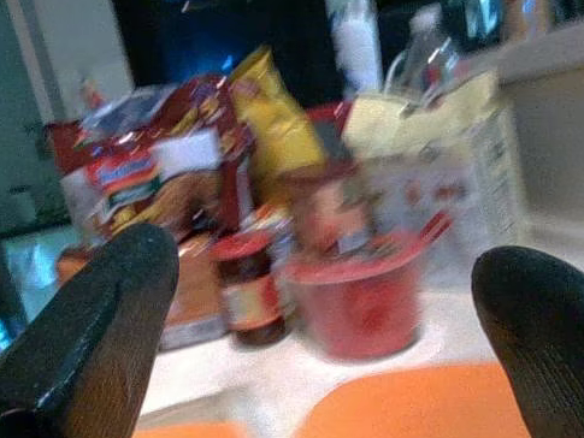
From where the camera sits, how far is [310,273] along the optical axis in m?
0.425

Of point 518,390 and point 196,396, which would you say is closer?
point 518,390

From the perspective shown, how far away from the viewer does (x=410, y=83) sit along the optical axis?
0.584m

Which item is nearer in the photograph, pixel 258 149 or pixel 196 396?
pixel 196 396

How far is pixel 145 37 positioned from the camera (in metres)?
0.824

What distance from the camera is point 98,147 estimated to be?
500 mm

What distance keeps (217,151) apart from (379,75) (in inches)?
13.77

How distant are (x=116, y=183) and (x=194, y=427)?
0.302 m

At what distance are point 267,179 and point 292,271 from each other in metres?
0.147

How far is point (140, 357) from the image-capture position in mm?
81

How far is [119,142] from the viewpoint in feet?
1.653

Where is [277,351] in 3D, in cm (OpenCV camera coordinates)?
(-1.4, 13.2, 48.5)

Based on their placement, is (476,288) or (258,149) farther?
(258,149)

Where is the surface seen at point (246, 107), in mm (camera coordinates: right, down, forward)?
(-50, -122, 540)

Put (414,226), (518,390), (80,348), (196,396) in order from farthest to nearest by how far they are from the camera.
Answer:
(414,226) > (196,396) > (518,390) > (80,348)

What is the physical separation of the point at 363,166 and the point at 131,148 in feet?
0.795

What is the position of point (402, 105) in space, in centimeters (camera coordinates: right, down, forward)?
(12.2, -12.5, 54.0)

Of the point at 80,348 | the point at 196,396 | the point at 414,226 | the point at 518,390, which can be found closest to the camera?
the point at 80,348

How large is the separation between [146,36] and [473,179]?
0.615 metres

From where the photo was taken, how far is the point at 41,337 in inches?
2.49

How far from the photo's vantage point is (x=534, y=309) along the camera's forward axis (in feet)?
0.264

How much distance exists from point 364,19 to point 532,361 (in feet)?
2.458

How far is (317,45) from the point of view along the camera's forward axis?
0.816 meters
